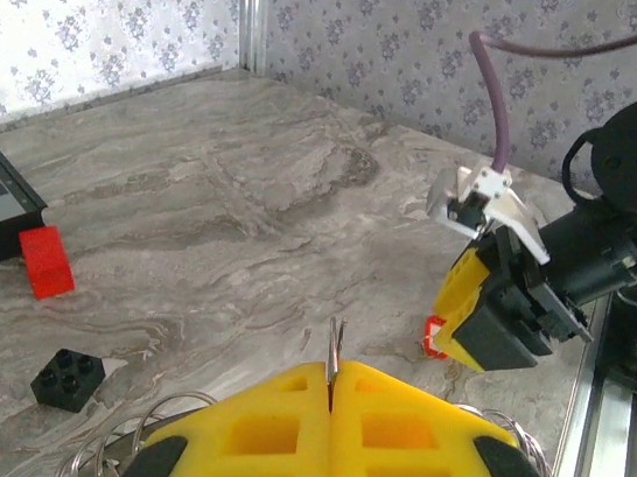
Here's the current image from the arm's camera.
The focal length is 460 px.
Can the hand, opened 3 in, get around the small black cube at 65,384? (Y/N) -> Y.
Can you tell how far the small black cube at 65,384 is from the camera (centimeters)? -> About 29.2 cm.
